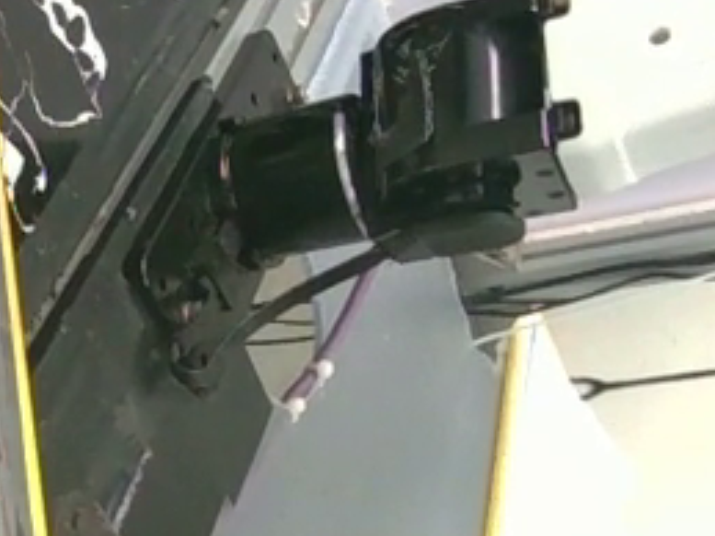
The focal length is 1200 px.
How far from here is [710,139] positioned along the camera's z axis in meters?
0.456

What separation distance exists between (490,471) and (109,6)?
484 millimetres

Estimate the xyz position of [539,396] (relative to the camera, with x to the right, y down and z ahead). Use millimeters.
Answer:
(130, 98, 951)

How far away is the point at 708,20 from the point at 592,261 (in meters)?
0.402

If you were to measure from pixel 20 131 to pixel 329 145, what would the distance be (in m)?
0.140

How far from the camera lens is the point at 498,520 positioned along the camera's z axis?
0.826 m

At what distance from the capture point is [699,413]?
3.316 m

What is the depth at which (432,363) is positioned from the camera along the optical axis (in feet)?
2.553

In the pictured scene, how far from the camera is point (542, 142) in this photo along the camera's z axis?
1.477 ft

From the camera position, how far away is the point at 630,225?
832 mm

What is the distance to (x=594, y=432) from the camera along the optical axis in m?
1.086

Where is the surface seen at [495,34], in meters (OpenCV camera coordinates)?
(0.046, -0.084, 0.471)

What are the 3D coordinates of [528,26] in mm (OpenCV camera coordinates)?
(57, -86, 469)

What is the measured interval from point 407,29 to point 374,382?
0.246 meters

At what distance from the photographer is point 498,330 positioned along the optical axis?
88.5 centimetres

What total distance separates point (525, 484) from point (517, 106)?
47.9cm

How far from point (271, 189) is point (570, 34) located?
12.6 cm

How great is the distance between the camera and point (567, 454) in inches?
39.39
